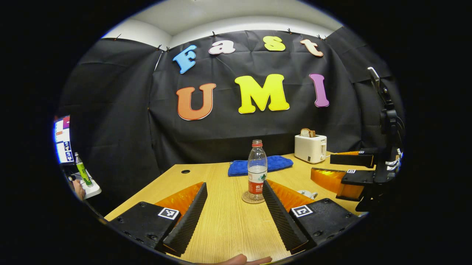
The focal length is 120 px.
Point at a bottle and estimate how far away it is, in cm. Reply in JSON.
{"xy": [258, 157], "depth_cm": 30.9}
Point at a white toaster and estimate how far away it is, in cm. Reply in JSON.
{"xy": [310, 145], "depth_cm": 53.0}
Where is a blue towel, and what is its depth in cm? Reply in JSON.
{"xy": [277, 162], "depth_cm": 56.9}
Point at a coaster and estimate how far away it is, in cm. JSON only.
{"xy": [246, 199], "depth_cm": 32.3}
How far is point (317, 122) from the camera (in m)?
0.699
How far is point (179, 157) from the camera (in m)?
0.767
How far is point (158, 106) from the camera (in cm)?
69.9
